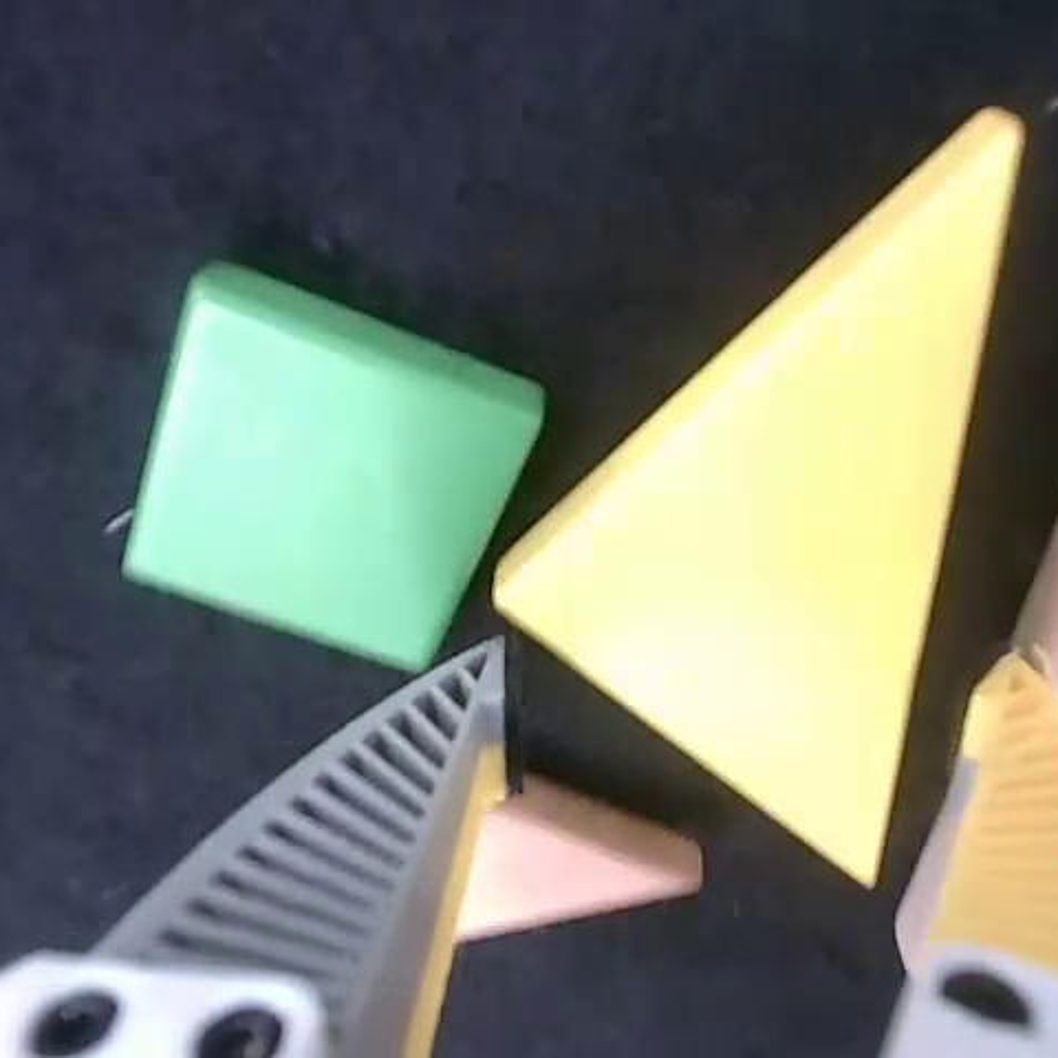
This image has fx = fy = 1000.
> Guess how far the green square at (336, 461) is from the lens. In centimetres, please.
About 10.1 cm.
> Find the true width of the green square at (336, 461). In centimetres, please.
Around 3.5 cm across.
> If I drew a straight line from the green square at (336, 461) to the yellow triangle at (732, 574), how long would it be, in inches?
1.8 in
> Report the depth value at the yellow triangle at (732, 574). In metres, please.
Estimated at 0.111 m.
